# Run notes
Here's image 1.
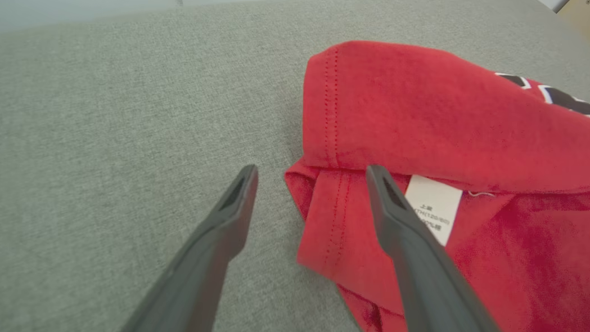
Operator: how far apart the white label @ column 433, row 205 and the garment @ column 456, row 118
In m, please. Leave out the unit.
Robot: 0.042
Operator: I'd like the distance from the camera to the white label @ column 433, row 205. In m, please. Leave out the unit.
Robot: 0.127
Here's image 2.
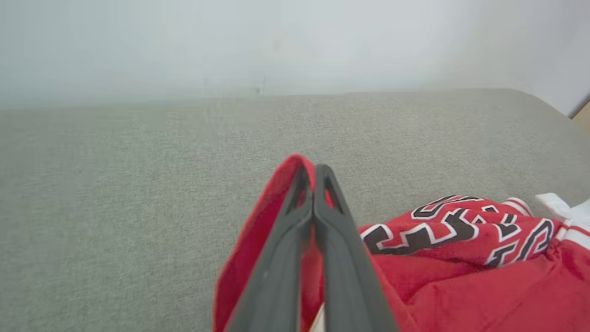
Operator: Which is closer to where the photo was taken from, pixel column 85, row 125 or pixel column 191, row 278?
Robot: pixel column 191, row 278
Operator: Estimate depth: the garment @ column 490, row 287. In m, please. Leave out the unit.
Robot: 0.158
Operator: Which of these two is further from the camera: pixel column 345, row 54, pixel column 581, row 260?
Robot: pixel column 345, row 54
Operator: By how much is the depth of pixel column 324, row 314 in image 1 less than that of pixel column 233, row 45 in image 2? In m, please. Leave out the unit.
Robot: 0.306
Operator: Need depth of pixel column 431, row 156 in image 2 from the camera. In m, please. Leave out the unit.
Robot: 0.293
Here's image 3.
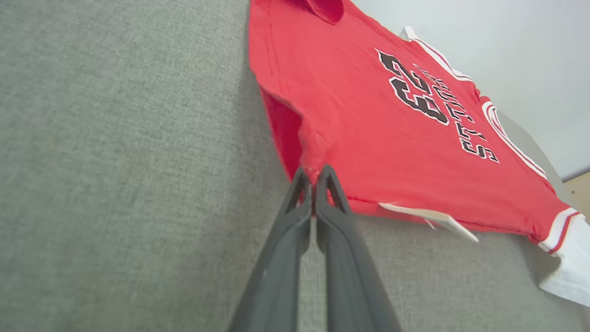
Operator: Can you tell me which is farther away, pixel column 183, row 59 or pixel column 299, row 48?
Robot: pixel column 299, row 48
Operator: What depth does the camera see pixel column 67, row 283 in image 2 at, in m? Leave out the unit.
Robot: 0.164
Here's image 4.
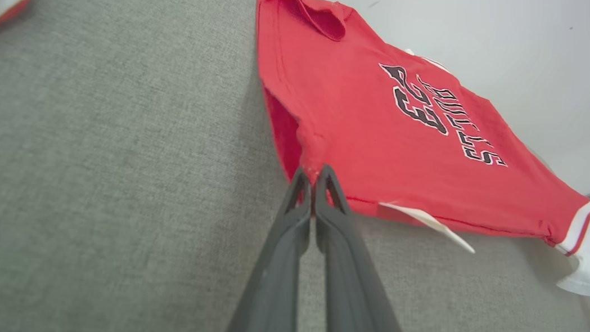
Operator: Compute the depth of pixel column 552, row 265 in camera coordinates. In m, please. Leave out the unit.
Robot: 0.263
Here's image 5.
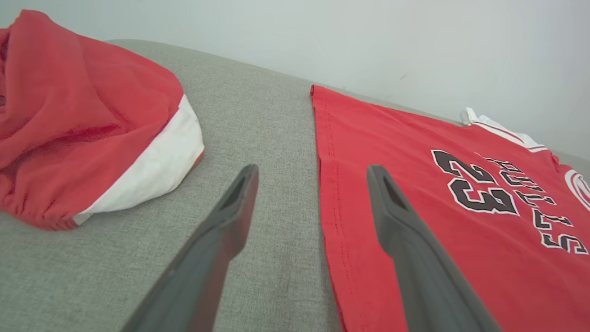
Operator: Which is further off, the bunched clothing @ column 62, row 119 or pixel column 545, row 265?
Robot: pixel column 545, row 265
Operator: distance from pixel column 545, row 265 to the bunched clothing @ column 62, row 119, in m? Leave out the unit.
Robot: 0.382
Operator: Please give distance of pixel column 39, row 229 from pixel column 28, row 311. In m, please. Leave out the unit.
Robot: 0.047
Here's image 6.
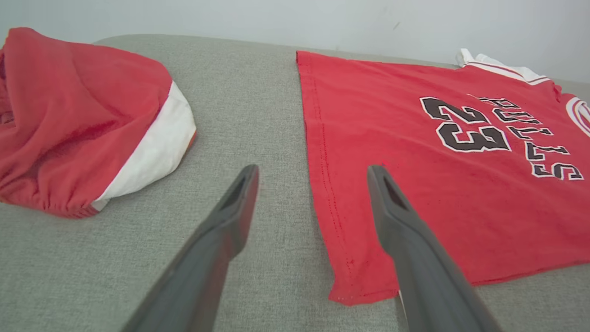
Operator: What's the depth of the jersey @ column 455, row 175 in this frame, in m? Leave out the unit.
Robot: 0.239
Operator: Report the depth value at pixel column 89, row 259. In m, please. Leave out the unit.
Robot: 0.185
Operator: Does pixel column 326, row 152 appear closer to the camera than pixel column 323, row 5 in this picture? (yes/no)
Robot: Yes.
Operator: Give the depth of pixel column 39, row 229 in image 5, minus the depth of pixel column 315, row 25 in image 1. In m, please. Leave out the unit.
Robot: -0.062
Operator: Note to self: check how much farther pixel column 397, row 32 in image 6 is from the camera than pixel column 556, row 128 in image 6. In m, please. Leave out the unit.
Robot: 0.245
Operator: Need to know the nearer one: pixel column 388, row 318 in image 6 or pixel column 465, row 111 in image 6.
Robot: pixel column 388, row 318 in image 6
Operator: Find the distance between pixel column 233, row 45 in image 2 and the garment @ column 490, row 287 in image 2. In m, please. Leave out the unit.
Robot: 0.436
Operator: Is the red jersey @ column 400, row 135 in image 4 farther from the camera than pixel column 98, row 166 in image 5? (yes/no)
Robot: Yes.
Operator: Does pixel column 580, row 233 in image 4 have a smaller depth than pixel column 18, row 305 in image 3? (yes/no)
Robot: No.
